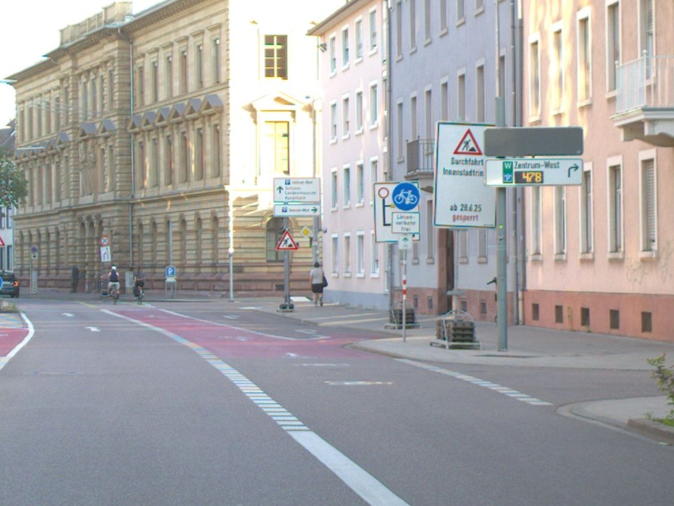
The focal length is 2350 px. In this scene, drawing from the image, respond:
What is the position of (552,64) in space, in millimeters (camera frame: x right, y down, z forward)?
(5349, -4636, 58643)

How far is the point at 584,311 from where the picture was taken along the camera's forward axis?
54803mm

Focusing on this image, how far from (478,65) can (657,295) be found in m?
21.9

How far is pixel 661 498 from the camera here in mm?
16158

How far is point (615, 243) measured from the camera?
2042 inches

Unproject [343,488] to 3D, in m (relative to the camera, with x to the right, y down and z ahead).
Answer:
(0.04, 1.63, 16.40)

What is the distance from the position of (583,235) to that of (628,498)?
131 ft

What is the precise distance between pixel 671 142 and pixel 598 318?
9.39m

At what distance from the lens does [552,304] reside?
58677 mm

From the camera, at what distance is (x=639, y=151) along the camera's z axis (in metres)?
49.5

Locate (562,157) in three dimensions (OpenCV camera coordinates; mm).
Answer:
(4084, -1723, 42901)

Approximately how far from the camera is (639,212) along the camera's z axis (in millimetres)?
50193

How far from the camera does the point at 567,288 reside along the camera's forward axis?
57122 mm

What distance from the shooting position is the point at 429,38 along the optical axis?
77663 mm

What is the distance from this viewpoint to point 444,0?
74.9m

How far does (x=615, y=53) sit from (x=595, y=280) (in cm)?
540

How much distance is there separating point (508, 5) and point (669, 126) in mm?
21733
